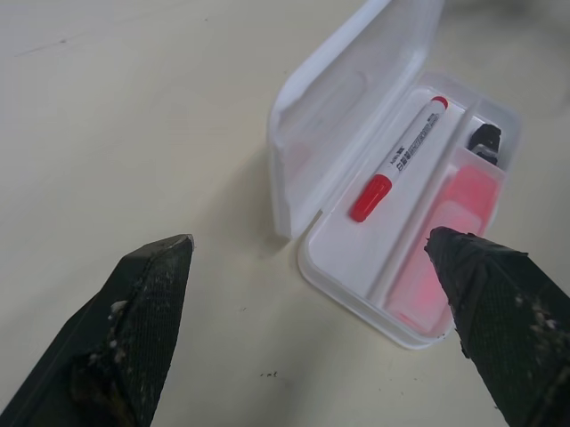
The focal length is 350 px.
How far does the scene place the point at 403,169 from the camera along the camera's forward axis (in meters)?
0.222

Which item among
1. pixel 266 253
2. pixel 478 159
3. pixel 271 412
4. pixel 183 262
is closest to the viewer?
pixel 183 262

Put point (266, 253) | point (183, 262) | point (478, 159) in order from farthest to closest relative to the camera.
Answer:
point (478, 159) > point (266, 253) > point (183, 262)

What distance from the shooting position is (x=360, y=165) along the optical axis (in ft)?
0.733

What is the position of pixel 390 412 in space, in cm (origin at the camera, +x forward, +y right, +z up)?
(16.3, 4.9, -9.2)

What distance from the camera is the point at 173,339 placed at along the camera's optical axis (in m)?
0.086

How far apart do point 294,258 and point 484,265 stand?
120 mm

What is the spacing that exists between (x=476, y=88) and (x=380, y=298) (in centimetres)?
20.0

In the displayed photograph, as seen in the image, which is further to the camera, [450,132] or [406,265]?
[450,132]

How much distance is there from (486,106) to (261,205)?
194 mm

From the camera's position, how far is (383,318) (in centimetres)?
17.8

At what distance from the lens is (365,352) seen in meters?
0.174

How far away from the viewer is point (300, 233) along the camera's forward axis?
0.633ft

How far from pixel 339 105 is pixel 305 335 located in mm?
115

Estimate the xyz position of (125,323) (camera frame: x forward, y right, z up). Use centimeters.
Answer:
(6.2, -2.8, -1.9)

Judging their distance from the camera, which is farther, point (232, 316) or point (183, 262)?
point (232, 316)

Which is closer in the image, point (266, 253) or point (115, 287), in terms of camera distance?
point (115, 287)

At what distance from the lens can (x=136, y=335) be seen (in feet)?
0.214

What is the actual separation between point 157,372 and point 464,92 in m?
0.285

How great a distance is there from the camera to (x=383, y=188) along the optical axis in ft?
0.689

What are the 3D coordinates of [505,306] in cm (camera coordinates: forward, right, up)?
(6.9, 4.4, -1.8)

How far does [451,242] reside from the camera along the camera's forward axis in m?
0.092

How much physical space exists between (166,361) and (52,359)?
27 mm
